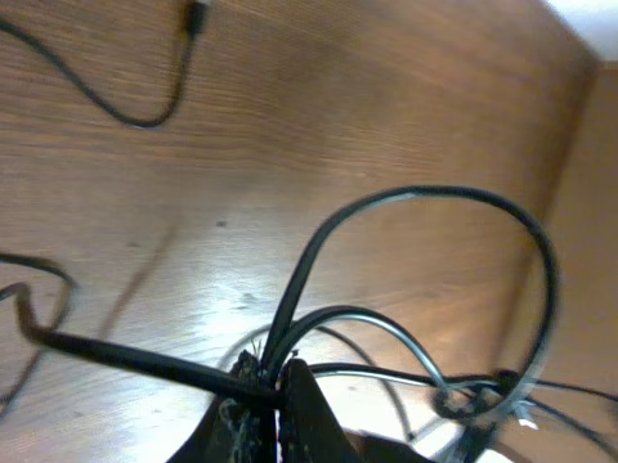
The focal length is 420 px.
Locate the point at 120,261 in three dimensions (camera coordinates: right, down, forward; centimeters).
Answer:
(-12.2, 2.0, 26.2)

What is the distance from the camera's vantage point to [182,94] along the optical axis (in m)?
0.259

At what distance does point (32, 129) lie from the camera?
207 mm

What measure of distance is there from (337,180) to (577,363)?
0.771m

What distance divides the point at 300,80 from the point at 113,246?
0.185 meters

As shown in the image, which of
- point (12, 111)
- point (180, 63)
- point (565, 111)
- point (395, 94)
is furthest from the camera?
point (565, 111)

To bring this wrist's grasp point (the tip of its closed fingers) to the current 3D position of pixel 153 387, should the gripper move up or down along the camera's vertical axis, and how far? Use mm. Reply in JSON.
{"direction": "down", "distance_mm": 86}

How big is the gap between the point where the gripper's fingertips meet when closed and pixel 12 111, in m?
0.199

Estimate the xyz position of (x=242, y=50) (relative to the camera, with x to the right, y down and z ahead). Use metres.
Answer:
(-0.045, -0.123, 0.281)

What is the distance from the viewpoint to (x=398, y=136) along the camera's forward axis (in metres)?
0.438

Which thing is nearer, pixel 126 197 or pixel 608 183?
pixel 126 197

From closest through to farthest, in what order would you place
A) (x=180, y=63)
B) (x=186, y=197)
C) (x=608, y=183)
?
(x=180, y=63)
(x=186, y=197)
(x=608, y=183)

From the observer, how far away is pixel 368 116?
0.395m

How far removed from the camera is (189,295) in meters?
0.310

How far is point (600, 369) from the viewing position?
0.851 m

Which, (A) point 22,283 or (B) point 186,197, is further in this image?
(B) point 186,197

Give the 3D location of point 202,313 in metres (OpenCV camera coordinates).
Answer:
(-0.084, 0.064, 0.323)

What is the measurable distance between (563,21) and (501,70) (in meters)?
0.189

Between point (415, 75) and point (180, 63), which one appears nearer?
point (180, 63)

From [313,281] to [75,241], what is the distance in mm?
224

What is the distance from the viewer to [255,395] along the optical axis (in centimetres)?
7.4

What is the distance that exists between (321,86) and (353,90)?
40 mm

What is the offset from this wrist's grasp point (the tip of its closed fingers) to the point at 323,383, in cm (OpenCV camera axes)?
(2.4, 14.0, 38.2)

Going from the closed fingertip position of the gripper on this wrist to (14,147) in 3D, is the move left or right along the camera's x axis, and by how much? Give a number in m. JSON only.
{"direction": "left", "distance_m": 0.144}

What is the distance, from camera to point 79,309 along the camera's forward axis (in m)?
0.252

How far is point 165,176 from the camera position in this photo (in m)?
0.267

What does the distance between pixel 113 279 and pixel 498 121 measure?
54.1cm
